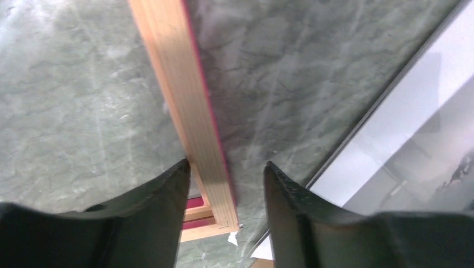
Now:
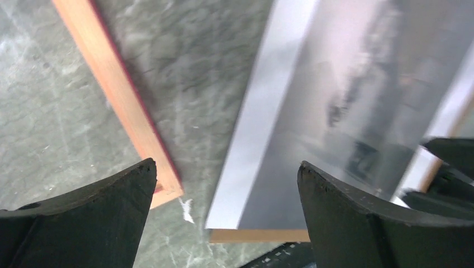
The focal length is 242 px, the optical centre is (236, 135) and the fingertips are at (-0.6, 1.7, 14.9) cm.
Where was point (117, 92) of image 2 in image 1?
[180, 92]
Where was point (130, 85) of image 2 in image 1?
[202, 86]
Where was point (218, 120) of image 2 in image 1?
[307, 148]
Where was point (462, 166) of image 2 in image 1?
out of view
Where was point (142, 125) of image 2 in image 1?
[205, 140]
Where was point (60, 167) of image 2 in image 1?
[93, 173]
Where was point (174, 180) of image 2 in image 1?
[231, 211]
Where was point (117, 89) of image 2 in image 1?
[180, 88]
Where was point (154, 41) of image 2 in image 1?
[254, 24]
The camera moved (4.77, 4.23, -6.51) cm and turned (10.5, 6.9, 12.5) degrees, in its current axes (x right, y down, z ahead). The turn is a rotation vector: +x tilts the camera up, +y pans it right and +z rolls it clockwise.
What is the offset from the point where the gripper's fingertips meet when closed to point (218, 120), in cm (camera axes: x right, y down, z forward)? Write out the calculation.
Same point in image 1: (307, 148)
Lens distortion: small
Corrected for the turn = (307, 148) rotated by (-10.5, -6.9, -12.5) degrees = (283, 179)
Shift in x = 283 - 218 = 65 px
Pixels from centre = 283 - 236 = 47 px
Depth = (focal length · move right - pixels from centre · move ahead) / shift = (242 · 4.77 - 47 · (-6.51)) / 65 = (1154.34 - (-305.97)) / 65 = 1460.31 / 65 = 22.5 cm
Right of the camera = (x - centre x) · depth / focal length = (218 - 236) · 22.5 / 242 = -1.7 cm
Down from the camera = (y - centre y) · depth / focal length = (120 - 135) · 22.5 / 242 = -1.4 cm
From the fingertips = (right, down, depth) - fingertips = (-1.7, -1.4, 22.5) - (-0.6, 1.7, 14.9) = (-1.1, -3.1, 7.6) cm
Between the fingers? no
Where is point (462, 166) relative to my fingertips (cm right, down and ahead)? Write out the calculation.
Same point in image 1: out of view, so can't triangulate
Depth by eye ≈ 21.1 cm
Right of the camera ≈ 20.0 cm
Down from the camera ≈ 2.7 cm
From the fingertips = (right, down, depth) - fingertips = (20.0, 2.7, 21.1) - (-0.6, 1.7, 14.9) = (20.6, 1.0, 6.2) cm
Between the fingers? no
